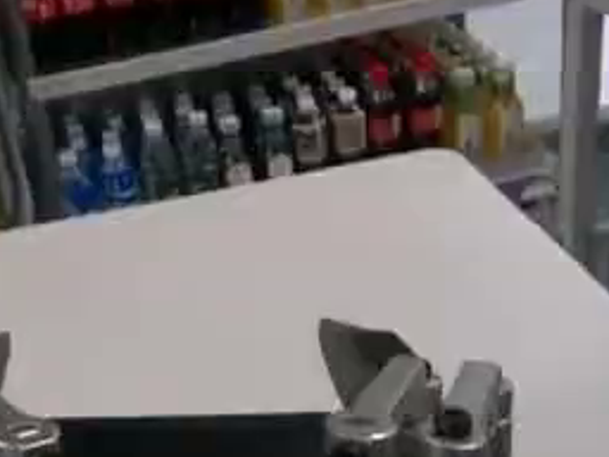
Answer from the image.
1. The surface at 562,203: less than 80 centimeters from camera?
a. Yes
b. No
b.
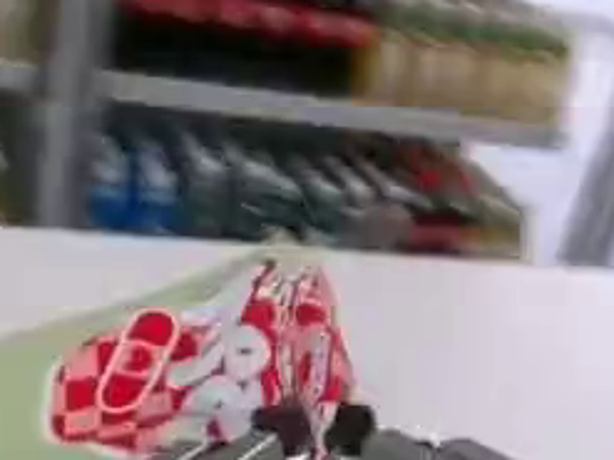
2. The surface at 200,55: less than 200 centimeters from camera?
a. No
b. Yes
b.
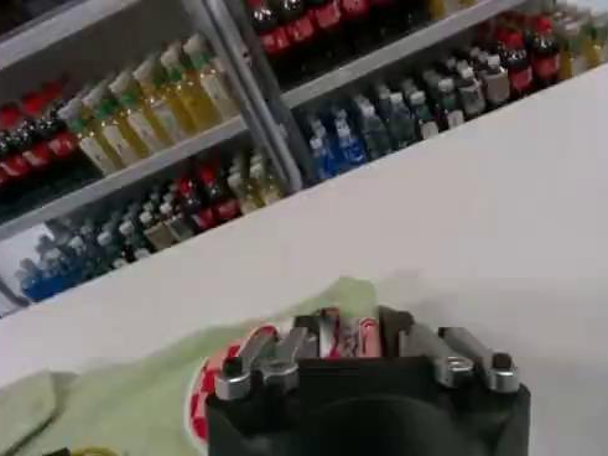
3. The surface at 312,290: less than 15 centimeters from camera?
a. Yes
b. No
b.
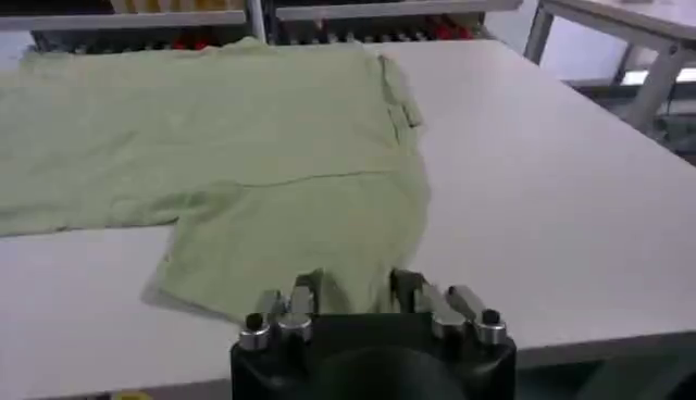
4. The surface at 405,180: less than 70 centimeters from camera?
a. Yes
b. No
a.
